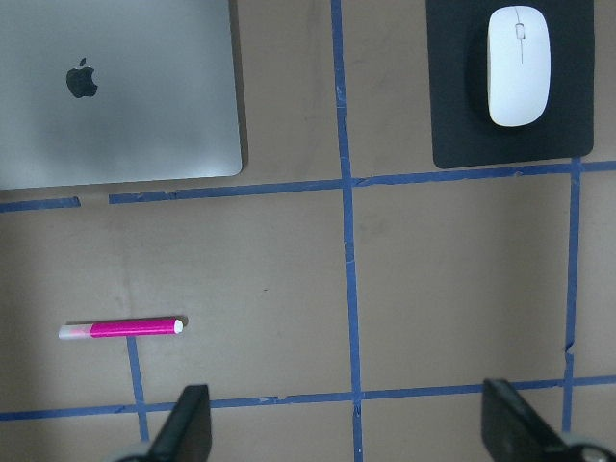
Fingertips: closer than 80 centimeters to the pen at [120, 328]? (yes/no)
Yes
